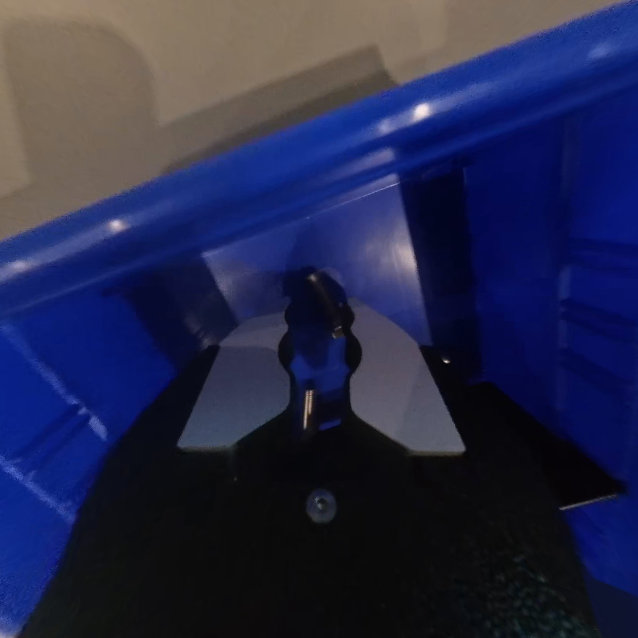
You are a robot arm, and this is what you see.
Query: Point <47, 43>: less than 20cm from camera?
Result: Yes
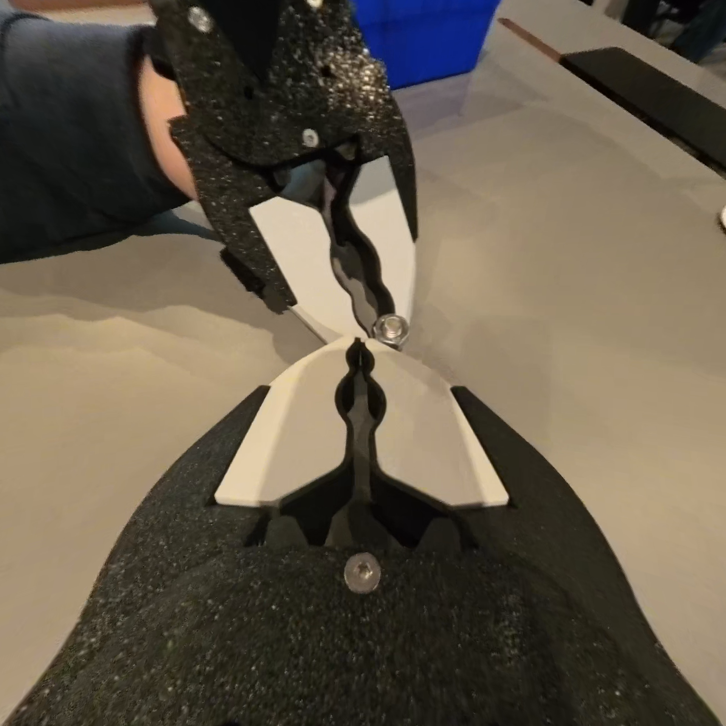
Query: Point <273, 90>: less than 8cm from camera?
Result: No
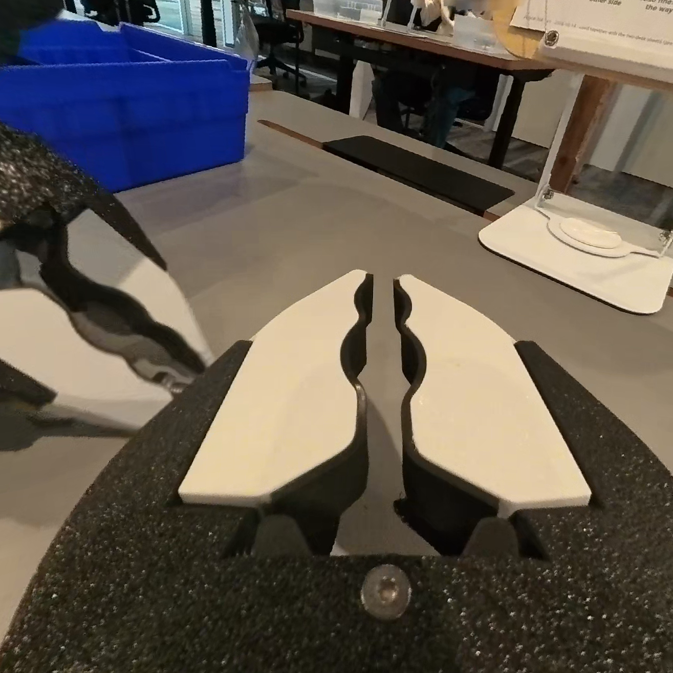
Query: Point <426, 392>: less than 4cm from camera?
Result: No
